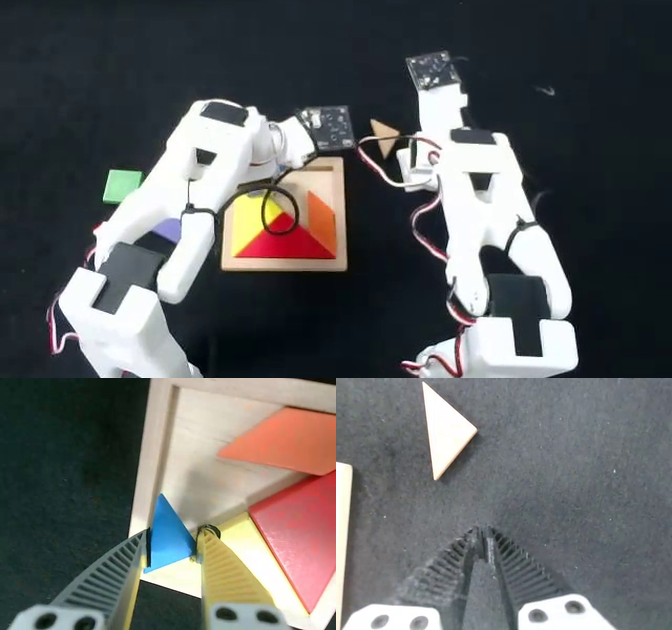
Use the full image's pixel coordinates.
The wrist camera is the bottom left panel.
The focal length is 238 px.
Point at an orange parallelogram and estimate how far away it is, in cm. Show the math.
Pixel: (286, 441)
Edge pixels: (275, 466), (286, 407)
Apparent size = sqrt((286 - 275)^2 + (466 - 407)^2) = 60 px
Physical size ≈ 2.5 cm
Distance = focal length * physical size / apparent size = 238 * 2.5 / 60 = 9.9 cm
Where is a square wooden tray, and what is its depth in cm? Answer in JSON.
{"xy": [157, 446], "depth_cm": 12.0}
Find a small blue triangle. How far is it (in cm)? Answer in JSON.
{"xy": [166, 527], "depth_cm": 11.8}
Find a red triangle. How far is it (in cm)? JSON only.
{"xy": [305, 530], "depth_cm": 11.5}
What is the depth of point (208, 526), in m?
0.127
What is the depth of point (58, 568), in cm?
16.6
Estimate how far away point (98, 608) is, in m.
0.077
